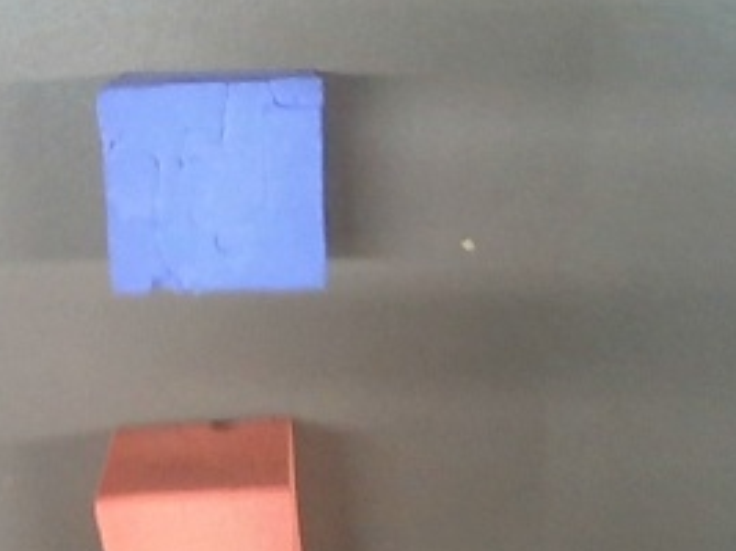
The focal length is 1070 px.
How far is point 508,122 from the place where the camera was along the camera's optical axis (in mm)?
354

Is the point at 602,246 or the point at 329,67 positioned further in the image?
the point at 602,246

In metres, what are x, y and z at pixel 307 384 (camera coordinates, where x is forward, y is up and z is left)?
(0.372, -0.038, 0.022)

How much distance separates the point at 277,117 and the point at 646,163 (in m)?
0.135

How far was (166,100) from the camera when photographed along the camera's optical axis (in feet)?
0.945

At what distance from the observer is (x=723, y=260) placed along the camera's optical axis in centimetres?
37.2

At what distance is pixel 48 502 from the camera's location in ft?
1.230

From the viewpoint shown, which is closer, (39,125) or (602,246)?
(39,125)

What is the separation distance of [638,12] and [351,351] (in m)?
0.143

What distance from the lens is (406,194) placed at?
1.174ft

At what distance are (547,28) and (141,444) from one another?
0.190 meters

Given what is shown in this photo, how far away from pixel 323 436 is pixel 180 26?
0.148 metres

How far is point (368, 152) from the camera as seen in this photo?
353 mm

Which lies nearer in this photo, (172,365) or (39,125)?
(39,125)

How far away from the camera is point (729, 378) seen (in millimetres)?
383

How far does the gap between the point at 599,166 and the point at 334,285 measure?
0.095 meters

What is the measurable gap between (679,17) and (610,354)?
4.42 inches

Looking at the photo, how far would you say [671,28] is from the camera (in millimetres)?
352

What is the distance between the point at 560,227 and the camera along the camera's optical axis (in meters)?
0.365

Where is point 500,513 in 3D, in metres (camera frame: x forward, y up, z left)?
(0.390, -0.086, -0.047)

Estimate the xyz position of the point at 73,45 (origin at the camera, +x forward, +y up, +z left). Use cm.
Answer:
(33.6, 7.4, 9.5)
